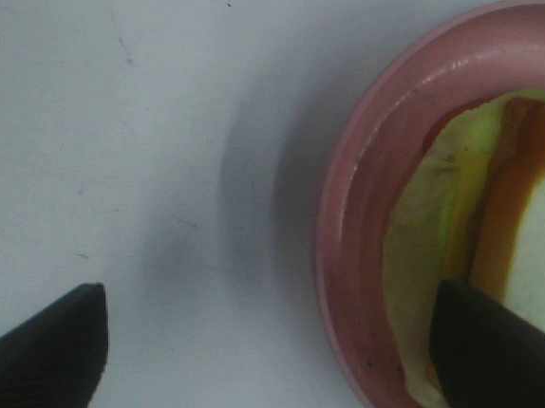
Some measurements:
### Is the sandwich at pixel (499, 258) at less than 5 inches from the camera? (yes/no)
No

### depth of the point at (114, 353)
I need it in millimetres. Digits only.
191

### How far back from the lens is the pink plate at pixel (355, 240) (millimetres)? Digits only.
204

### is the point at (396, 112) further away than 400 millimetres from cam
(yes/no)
No

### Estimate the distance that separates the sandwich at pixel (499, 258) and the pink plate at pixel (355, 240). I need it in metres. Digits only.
0.056

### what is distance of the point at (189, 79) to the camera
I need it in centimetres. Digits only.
18.9

